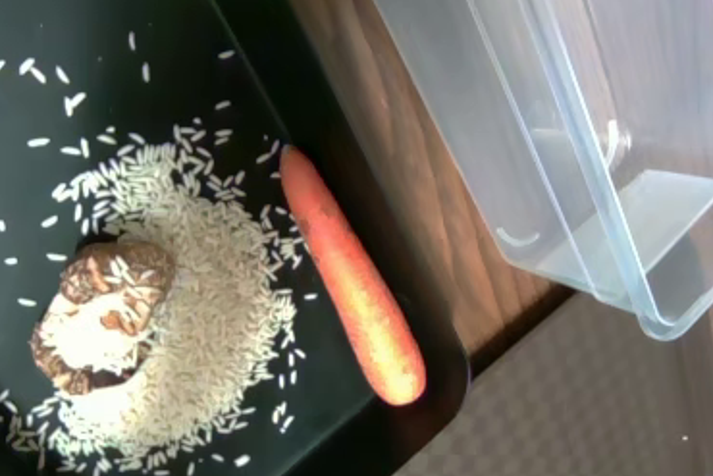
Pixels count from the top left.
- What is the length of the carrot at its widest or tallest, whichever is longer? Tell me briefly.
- Somewhere around 130 mm.
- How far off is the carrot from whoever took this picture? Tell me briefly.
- 288 mm or so.
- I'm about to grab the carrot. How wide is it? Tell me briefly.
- Around 22 mm across.
